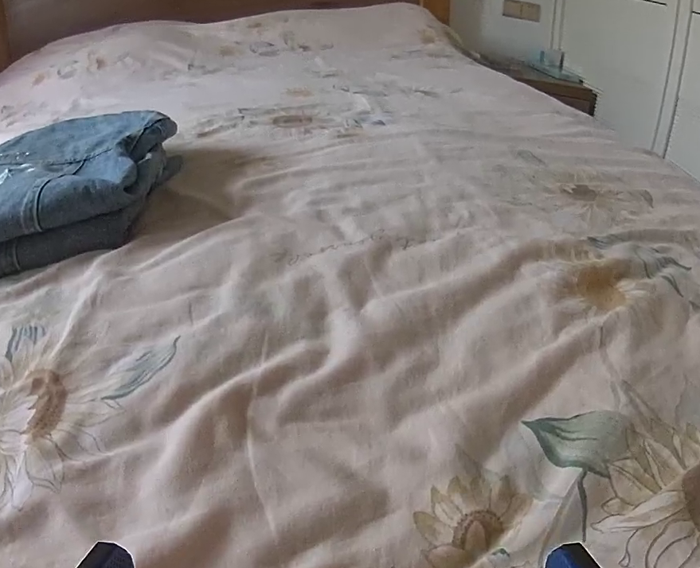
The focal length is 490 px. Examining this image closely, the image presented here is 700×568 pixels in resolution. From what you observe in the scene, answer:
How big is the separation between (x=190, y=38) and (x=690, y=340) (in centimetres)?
146.2

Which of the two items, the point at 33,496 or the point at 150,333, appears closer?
the point at 33,496

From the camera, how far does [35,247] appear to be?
35.5 cm

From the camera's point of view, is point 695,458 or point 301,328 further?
point 301,328

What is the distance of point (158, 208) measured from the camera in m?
0.424

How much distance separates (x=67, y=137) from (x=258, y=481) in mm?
503

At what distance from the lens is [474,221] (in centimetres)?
38.3

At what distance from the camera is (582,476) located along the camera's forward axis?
0.631 feet

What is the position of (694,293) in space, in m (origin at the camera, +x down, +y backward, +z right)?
(-0.010, -0.322, 0.270)

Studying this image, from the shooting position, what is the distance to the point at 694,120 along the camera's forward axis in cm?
115.4

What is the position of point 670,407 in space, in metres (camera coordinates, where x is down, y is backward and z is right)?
(0.057, -0.222, 0.176)

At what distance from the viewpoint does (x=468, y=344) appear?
0.266m

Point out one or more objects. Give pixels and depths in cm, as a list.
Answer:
- bedside table (557, 87): 163.3 cm
- duvet (353, 335): 27.1 cm

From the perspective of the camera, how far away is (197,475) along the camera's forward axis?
0.195m

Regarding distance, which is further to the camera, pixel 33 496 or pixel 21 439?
pixel 21 439

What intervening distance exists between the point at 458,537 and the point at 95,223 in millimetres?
354

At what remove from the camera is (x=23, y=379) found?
247mm

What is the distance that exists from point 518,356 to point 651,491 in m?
0.104
